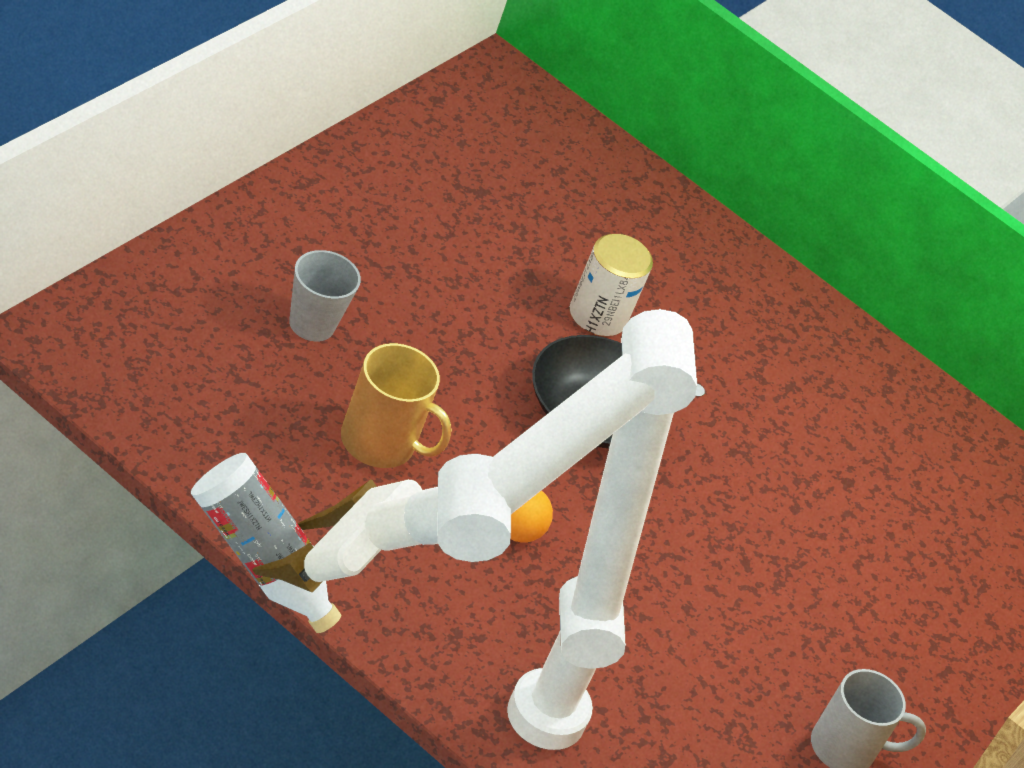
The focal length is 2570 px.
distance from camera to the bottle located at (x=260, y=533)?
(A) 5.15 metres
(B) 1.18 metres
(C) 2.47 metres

C

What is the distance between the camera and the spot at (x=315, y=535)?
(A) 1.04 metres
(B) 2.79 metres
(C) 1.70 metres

B

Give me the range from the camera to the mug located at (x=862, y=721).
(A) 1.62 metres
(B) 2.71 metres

B

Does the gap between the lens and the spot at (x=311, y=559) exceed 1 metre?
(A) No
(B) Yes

B

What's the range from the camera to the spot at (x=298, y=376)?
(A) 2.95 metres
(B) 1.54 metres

A

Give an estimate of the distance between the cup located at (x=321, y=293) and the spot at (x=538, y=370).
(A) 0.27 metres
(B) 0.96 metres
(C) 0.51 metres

A

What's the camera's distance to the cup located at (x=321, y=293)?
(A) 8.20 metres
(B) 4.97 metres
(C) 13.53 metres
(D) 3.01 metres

D

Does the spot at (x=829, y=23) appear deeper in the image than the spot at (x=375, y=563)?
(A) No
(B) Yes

B

